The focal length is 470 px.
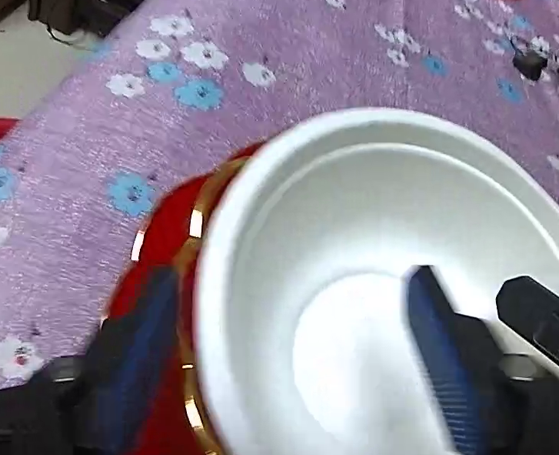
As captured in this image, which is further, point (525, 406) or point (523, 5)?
point (523, 5)

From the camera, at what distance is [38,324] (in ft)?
0.56

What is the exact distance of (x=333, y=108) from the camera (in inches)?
11.38

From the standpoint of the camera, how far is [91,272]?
18.9 cm

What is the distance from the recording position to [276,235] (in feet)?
0.48

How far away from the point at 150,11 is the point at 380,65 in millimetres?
170

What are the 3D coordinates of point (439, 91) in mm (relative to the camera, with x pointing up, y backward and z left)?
(103, -341, -125)

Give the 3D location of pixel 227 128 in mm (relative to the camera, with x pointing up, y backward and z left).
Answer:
(53, -249, 28)

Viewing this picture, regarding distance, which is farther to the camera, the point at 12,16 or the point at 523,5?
the point at 12,16

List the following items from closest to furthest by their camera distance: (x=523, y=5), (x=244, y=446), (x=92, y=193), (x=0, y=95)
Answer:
(x=244, y=446) → (x=92, y=193) → (x=523, y=5) → (x=0, y=95)

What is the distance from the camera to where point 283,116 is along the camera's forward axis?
269mm

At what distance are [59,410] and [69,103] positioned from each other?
197mm

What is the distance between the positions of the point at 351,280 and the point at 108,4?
1.19m

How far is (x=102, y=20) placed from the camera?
3.760 feet

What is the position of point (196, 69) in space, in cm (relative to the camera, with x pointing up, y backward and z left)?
(9.0, -26.0, 4.9)

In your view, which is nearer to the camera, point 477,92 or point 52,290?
point 52,290

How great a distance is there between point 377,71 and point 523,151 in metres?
0.14

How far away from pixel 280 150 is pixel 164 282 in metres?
0.05

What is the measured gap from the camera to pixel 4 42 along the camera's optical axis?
1.14 m

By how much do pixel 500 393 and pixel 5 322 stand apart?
0.570ft

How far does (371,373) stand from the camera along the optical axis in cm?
15.5

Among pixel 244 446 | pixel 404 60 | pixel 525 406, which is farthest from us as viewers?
pixel 404 60

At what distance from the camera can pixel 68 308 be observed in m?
0.18
